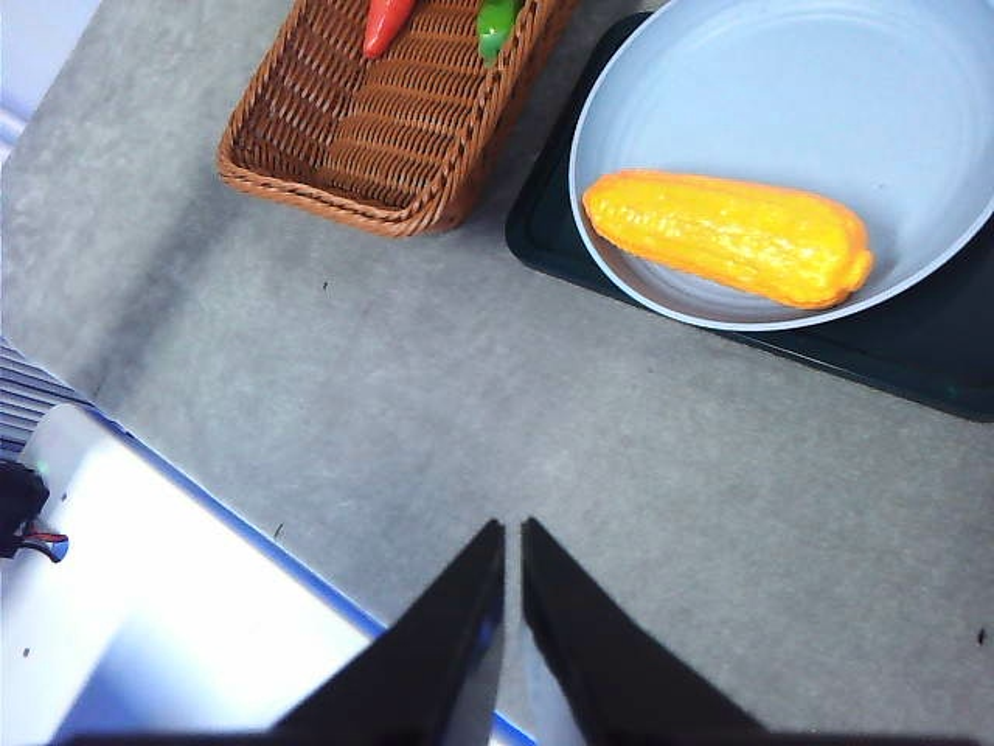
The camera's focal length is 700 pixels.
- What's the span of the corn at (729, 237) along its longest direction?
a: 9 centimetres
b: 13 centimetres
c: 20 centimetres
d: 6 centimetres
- b: 13 centimetres
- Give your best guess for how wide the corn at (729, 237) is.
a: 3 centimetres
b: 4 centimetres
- b: 4 centimetres
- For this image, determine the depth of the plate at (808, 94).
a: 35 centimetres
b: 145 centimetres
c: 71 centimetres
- a: 35 centimetres
